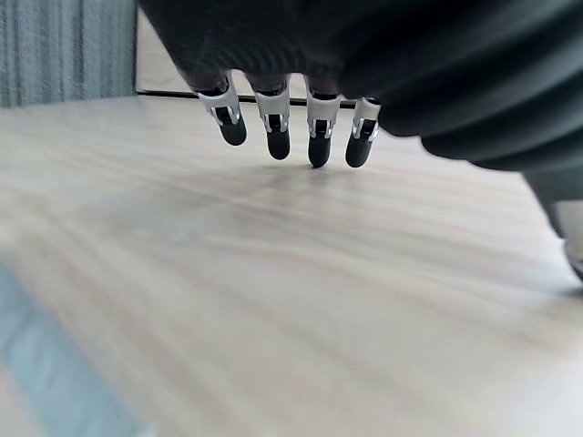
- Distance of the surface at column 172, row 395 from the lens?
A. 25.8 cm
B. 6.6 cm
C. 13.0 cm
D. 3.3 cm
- B
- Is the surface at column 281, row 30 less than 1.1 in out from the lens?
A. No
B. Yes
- A
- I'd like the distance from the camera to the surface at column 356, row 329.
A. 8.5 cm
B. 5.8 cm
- A
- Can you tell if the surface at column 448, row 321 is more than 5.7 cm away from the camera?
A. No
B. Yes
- B
